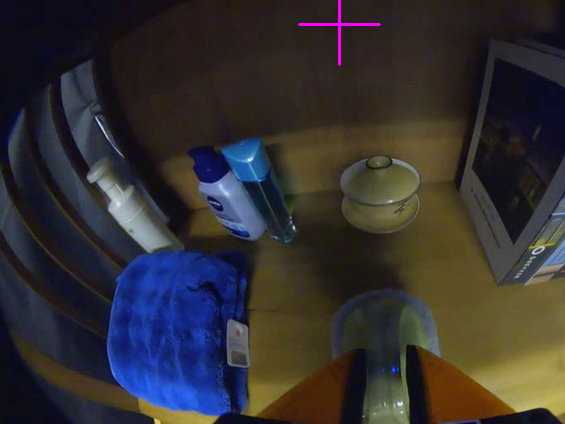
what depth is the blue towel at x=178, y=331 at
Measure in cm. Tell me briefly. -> Roughly 21.9 cm from the viewpoint.
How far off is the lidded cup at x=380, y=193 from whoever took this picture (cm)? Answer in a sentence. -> Its depth is about 26.2 cm.
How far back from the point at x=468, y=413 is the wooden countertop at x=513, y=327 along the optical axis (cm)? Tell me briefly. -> About 11.8 cm.
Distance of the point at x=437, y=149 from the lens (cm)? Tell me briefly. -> 30.4 cm.
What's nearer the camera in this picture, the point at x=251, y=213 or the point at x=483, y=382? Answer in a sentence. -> The point at x=483, y=382 is the nearer one.
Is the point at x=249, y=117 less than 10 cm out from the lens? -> no
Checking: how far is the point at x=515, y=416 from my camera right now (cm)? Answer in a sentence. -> I'd say 3.4 cm.
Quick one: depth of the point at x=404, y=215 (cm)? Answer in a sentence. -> It's roughly 28.3 cm from the lens.
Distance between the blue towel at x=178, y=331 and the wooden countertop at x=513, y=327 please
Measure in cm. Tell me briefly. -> Estimated: 32.1 cm.
